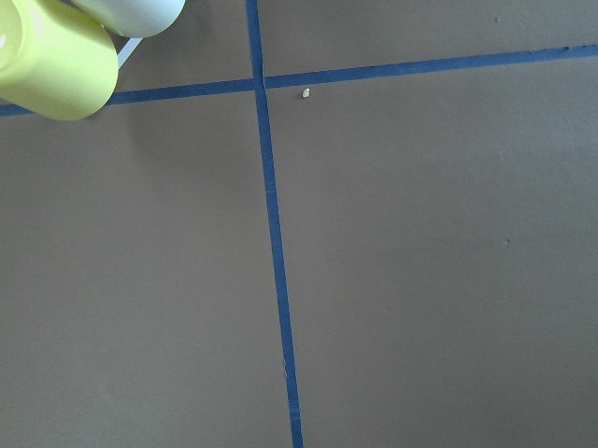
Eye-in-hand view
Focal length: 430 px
Which one is more in the foreground, pixel (11, 49) or pixel (427, 107)? Reply in plain English.
Answer: Pixel (11, 49) is closer to the camera.
distance from pixel (389, 71) to pixel (11, 49)? Reply in plain English.
Answer: Best guess: 27.1 cm.
Distance of pixel (460, 166) from the lens? Reply in plain English.
Answer: 37.9 cm or so.
What's the length of the vector from pixel (396, 20) to pixel (460, 166)? Reply in plain English.
Answer: I get 13.5 cm.
Depth estimate for pixel (226, 150), please. Reply in plain English.
Answer: I'd estimate 37.7 cm.
From this vantage point, how far off is pixel (389, 71)? Reply in plain English.
Answer: 36.9 cm, roughly.
